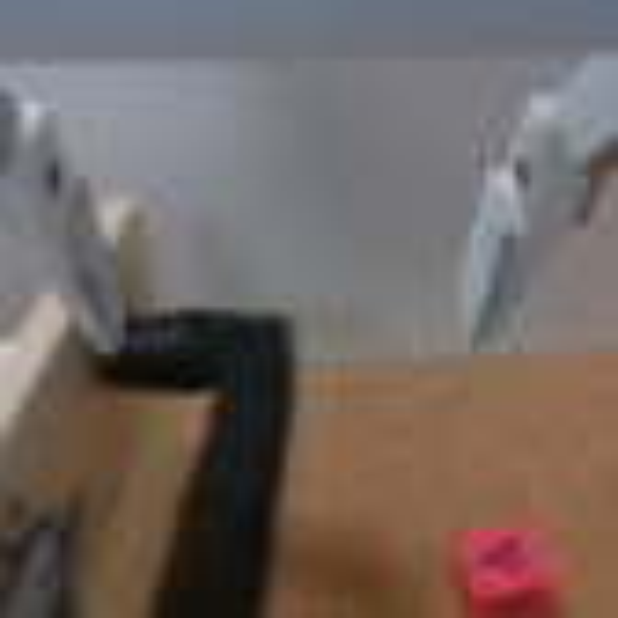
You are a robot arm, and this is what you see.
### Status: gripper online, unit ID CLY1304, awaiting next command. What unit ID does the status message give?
The unit ID is CLY1304.

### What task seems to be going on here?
The gripper may be about to pick up or move an object, but the photo doesn't make the exact task clear.

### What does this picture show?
Two pale gripper fingers reach over a brown surface with a pinkish-red cube bearing a black mark at the lower right, and a light wooden box-like object with a black strip beside it on the left.

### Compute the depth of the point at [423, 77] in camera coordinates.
40.4 centimeters

